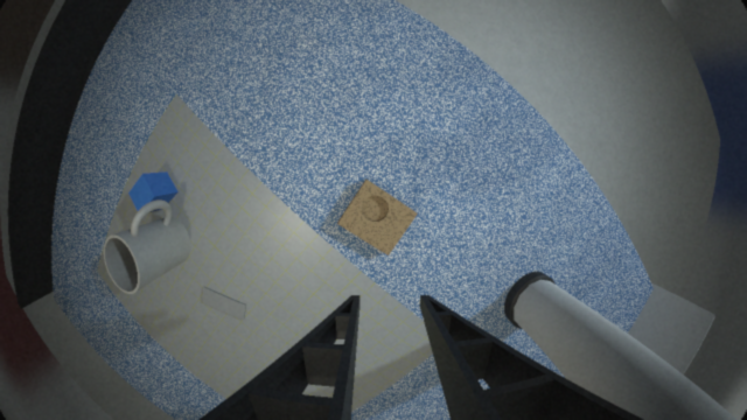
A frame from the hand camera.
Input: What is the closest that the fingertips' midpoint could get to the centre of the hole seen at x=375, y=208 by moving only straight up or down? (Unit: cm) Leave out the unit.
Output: 3
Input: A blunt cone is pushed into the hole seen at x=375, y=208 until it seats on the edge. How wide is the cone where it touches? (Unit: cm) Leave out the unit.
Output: 3
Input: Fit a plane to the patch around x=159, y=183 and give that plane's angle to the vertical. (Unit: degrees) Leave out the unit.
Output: 0
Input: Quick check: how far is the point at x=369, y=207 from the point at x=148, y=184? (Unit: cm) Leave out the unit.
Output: 27
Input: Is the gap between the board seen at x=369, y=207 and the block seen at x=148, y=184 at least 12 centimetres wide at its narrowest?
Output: yes
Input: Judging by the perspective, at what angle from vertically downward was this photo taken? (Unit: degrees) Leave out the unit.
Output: 10
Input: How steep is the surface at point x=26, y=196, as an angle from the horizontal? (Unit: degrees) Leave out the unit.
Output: 90
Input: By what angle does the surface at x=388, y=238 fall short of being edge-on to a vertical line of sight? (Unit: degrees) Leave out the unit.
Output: 90
